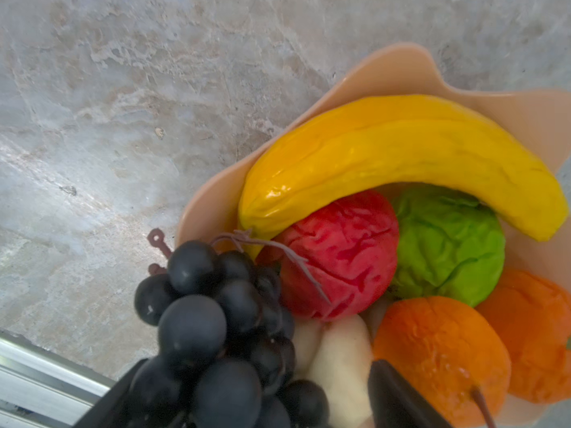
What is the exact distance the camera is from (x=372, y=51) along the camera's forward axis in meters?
0.176

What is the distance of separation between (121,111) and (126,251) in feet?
0.257

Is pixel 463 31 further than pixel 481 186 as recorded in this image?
Yes

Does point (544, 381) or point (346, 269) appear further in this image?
point (544, 381)

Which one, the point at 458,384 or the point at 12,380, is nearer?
the point at 458,384

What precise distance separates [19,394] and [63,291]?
0.261 ft

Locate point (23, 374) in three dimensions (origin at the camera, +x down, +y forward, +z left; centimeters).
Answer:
(10.0, 16.3, 17.4)

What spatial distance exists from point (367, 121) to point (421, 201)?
6.6 centimetres

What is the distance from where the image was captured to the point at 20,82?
0.131 meters

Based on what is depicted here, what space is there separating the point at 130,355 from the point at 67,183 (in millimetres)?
115

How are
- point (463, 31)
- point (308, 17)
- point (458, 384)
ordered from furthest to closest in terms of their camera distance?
point (463, 31)
point (308, 17)
point (458, 384)

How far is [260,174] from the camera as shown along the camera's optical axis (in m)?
0.109

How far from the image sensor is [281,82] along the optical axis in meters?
0.166

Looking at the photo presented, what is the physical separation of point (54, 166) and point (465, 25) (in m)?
0.265

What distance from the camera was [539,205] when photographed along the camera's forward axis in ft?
0.444

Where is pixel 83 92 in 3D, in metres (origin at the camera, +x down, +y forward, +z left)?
(-0.062, 0.139, 0.109)

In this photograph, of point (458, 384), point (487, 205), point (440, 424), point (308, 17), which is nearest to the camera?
point (440, 424)

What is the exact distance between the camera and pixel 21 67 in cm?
13.0

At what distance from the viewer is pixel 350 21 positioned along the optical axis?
0.552 feet

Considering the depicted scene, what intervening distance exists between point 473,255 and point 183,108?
0.168 metres

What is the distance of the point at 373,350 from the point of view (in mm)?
135

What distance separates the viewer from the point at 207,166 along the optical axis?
165 millimetres

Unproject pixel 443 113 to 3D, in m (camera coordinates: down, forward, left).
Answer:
(-0.034, 0.104, -0.056)
